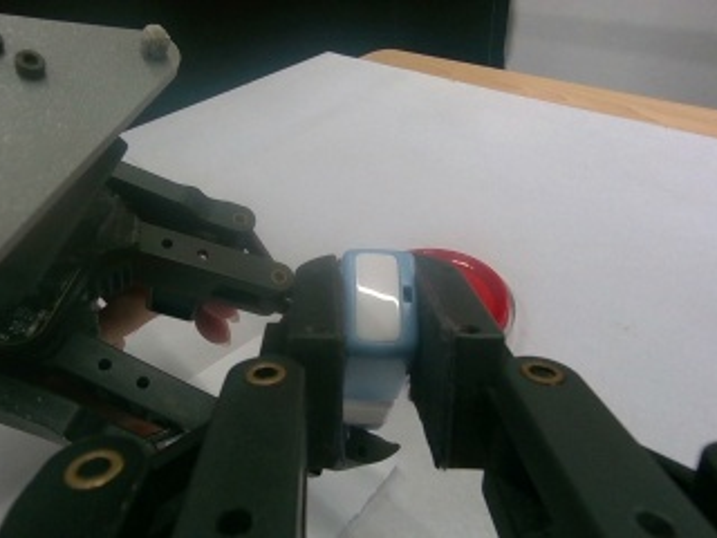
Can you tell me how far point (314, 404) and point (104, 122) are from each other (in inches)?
2.31

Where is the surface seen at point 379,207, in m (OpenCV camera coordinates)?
(0.014, -0.042, 0.331)

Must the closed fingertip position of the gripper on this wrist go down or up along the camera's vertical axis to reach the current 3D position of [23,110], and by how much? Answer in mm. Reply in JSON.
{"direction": "up", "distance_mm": 28}

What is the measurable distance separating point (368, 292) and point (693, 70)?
1705 millimetres

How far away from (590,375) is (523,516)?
157 millimetres

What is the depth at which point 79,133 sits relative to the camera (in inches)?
2.66

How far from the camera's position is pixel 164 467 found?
0.069m

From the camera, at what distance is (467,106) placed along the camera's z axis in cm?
44.2

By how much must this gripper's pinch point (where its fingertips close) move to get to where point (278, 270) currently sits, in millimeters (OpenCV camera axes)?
(-25, -6, 27)

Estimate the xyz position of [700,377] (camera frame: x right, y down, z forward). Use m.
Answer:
(0.142, 0.045, 0.210)

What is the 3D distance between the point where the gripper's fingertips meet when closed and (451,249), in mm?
160

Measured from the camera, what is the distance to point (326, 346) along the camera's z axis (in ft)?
0.284

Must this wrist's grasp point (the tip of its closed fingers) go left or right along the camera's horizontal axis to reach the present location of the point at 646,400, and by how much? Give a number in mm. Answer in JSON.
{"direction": "right", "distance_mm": 114}

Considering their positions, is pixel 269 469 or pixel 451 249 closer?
pixel 269 469

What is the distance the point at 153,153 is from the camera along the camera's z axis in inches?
16.89

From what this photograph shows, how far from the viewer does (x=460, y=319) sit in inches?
3.64

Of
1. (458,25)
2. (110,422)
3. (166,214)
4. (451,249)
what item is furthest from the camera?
(458,25)

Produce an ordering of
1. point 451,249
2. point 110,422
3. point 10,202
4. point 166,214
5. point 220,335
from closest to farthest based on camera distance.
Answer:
point 10,202 → point 110,422 → point 166,214 → point 220,335 → point 451,249

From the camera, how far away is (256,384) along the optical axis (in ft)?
0.254

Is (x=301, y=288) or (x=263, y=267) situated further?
(x=263, y=267)

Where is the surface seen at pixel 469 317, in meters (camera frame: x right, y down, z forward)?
(0.021, 0.009, 0.094)

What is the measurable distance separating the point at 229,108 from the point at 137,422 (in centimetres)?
44.8

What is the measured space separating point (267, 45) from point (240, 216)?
887mm

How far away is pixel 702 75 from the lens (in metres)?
1.408

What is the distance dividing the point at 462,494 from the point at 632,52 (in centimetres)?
166.9

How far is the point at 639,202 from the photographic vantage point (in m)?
0.307

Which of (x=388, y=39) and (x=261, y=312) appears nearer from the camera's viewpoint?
(x=261, y=312)
